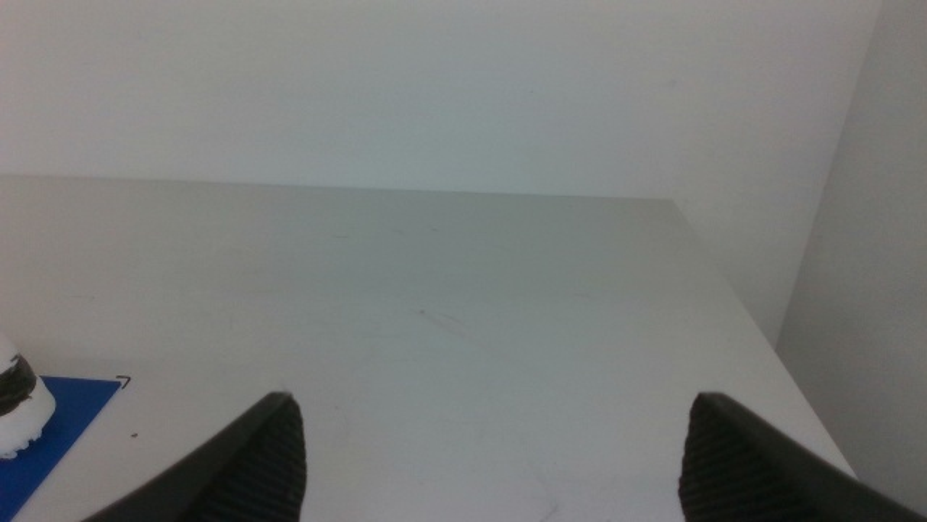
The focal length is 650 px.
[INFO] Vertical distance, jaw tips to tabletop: 15.1 cm
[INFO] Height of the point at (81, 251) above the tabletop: 0.0 cm
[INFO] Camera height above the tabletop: 23.4 cm
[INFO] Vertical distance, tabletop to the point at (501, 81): 10.9 cm
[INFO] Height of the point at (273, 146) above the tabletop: 4.1 cm
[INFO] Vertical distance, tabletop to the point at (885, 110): 10.6 cm
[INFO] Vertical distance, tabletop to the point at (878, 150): 7.3 cm
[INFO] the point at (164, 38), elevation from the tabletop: 13.7 cm
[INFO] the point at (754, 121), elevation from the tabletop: 7.9 cm
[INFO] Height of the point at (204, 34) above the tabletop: 14.1 cm
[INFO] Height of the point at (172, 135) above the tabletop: 4.8 cm
